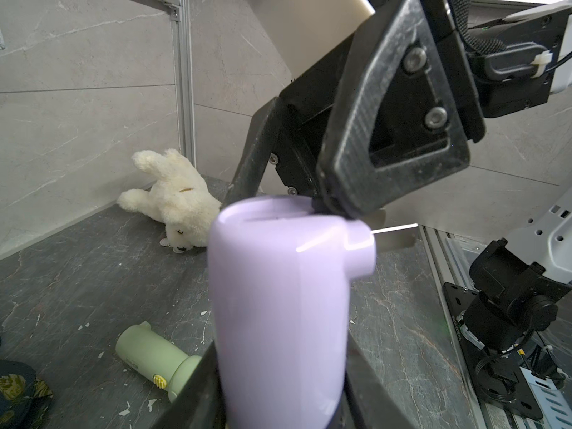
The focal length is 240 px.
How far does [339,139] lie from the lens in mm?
68

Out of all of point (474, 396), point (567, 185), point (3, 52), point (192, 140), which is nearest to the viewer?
point (474, 396)

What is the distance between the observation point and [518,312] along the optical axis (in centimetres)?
32.7

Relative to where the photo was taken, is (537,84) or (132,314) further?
(132,314)

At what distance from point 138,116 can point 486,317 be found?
0.798 metres

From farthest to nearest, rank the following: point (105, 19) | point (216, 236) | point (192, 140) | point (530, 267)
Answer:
point (192, 140)
point (105, 19)
point (530, 267)
point (216, 236)

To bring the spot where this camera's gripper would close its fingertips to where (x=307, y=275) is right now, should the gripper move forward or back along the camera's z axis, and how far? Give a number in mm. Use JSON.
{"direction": "back", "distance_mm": 38}

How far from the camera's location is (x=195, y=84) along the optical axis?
0.702 m

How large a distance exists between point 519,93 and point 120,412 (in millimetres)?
442

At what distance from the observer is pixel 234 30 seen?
610 mm

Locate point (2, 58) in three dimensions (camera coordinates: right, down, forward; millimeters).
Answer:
(-434, -224, 351)

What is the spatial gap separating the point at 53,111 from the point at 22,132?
0.061 metres

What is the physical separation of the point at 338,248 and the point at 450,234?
0.749 meters

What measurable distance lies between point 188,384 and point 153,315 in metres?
0.330

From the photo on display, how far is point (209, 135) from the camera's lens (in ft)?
2.485

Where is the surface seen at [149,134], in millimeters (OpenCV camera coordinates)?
(-369, -204, 636)

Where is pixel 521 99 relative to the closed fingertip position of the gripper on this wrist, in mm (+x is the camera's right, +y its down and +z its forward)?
(167, -123, 71)

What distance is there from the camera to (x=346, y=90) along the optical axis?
0.236ft

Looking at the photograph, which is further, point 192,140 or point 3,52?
point 192,140

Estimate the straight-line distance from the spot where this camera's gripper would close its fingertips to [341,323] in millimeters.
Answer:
39

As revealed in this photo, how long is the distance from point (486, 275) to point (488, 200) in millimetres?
379

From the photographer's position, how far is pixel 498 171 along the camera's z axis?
0.580 metres

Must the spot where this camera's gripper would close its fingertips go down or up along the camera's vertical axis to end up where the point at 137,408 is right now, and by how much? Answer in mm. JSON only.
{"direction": "down", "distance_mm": 146}

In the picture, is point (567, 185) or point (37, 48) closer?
point (37, 48)

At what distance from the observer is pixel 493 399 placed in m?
0.319

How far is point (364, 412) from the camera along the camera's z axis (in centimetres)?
6.6

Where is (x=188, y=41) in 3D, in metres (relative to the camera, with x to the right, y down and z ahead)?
(-0.272, -0.455, 0.650)
